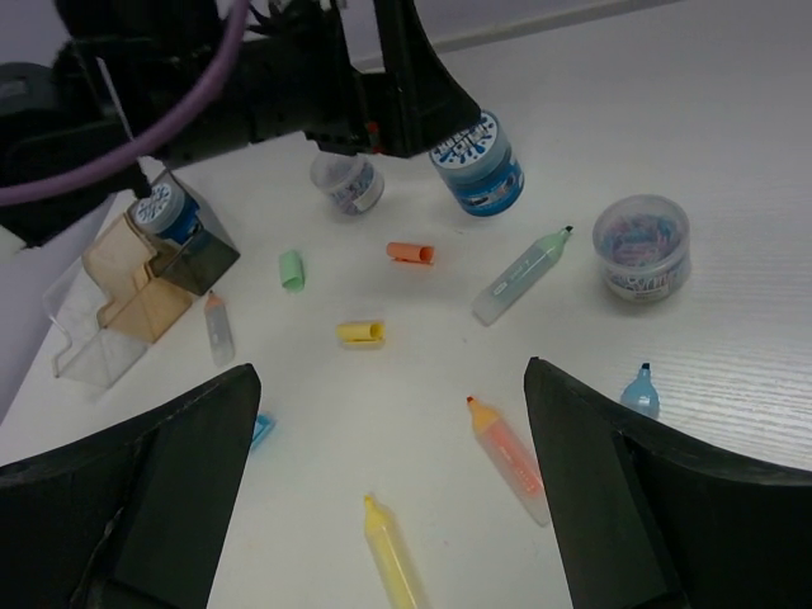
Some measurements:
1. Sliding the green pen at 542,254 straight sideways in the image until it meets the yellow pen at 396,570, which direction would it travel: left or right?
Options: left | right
left
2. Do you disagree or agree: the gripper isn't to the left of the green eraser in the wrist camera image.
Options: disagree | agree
agree
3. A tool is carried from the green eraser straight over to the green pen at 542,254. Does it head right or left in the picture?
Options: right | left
right
